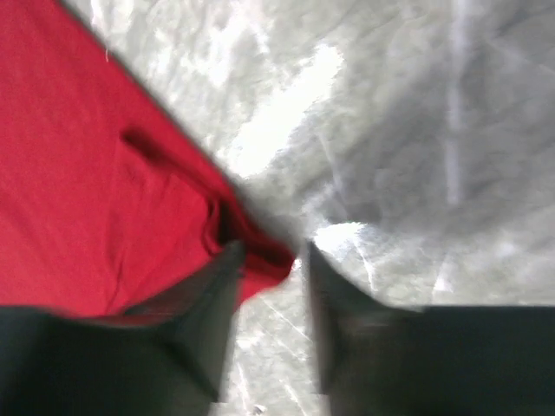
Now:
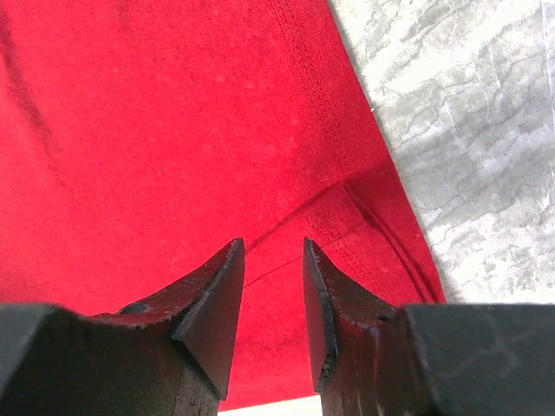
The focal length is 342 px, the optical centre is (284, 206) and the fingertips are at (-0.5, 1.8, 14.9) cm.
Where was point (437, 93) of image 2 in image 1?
[145, 21]
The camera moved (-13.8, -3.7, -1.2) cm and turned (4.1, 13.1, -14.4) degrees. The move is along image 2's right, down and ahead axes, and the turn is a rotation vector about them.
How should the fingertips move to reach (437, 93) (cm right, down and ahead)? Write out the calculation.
Same point in image 1: (145, 21)
Lens distortion: small
With the camera's turn undone = (145, 21) rotated by (-4.1, -13.1, 14.4) degrees = (106, -7)
Disparity in x = 106 - 437 = -331 px
Pixels from centre = 106 - 284 = -178 px
Depth = (focal length * move right - pixels from centre * move ahead) / disparity = (342 * (-13.8) - (-178) * (-1.2)) / (-331) = (-4719.6 - 213.6) / (-331) = -4933.2 / (-331) = 14.9 cm
Right of the camera = (x - centre x) * depth / focal length = (437 - 284) * 14.9 / 342 = 6.7 cm
Down from the camera = (y - centre y) * depth / focal length = (93 - 206) * 14.9 / 342 = -4.9 cm
From the fingertips = (right, down, depth) - fingertips = (6.7, -4.9, 14.9) - (-0.5, 1.8, 14.9) = (7.2, -6.7, 0.0) cm
Would the fingertips close on that exact spot? no
